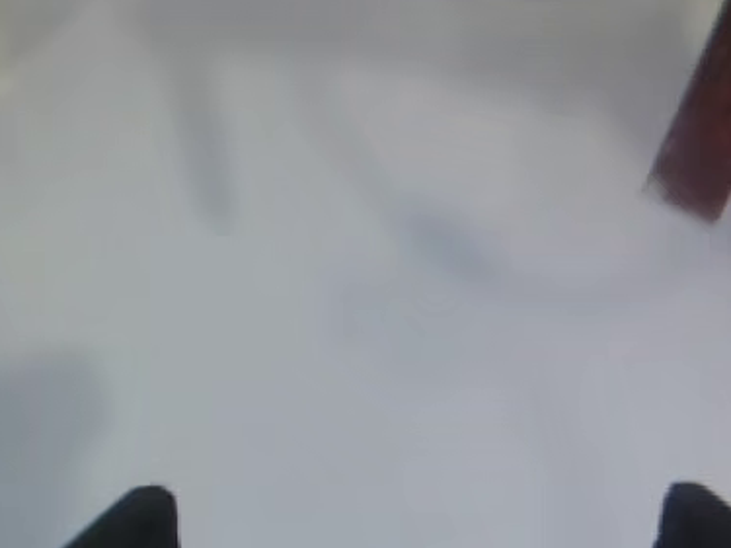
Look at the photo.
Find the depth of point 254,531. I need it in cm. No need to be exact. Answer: 30 cm.
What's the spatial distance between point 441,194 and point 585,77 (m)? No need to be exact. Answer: 0.09 m.
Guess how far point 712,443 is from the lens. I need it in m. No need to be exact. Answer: 0.37 m.
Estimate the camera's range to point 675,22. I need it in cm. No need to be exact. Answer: 43 cm.
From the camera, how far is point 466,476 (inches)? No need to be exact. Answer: 13 in.
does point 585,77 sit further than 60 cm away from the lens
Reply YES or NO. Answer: NO.
